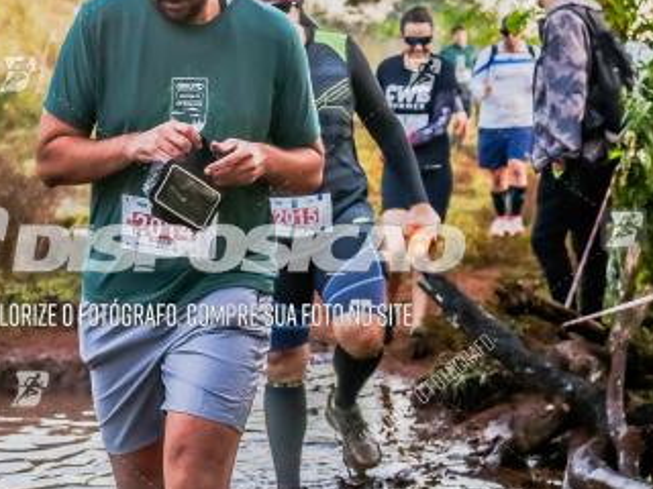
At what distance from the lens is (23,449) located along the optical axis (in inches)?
348

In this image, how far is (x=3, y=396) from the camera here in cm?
1052

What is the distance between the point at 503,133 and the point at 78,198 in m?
4.77

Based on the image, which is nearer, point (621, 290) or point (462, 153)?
point (621, 290)

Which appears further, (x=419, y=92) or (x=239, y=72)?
(x=419, y=92)

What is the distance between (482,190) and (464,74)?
1.68 meters

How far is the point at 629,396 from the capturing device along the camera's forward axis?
776cm

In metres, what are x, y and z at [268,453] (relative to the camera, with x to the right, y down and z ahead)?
(-0.30, 1.09, 8.98)

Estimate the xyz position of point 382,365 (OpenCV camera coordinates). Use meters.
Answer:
(0.37, 0.81, 11.54)

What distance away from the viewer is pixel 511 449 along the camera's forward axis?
8488mm

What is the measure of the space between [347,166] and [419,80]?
17.7 feet

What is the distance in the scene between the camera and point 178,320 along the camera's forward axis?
184 inches

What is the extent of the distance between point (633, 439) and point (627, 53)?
2621mm

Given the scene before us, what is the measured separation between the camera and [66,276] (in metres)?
13.8

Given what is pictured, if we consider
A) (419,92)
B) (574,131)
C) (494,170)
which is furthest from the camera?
(494,170)

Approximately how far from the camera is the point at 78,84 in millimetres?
4771

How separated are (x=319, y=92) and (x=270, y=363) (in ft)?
3.90

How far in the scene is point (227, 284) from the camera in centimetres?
468

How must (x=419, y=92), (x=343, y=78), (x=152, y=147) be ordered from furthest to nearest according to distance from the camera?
(x=419, y=92) → (x=343, y=78) → (x=152, y=147)

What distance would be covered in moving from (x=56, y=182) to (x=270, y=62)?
2.25ft

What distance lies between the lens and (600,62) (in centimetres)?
888

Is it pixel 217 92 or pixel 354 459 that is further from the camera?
pixel 354 459

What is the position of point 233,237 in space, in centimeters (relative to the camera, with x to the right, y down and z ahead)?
(-25, -2, 471)
